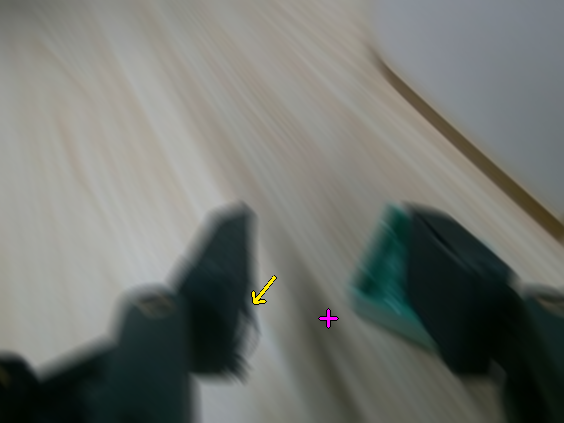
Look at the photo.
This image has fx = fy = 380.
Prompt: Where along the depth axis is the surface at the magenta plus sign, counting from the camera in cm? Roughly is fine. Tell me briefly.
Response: About 13 cm from the camera.

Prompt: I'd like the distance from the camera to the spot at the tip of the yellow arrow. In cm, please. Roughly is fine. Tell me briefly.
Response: Somewhere near 13 cm.

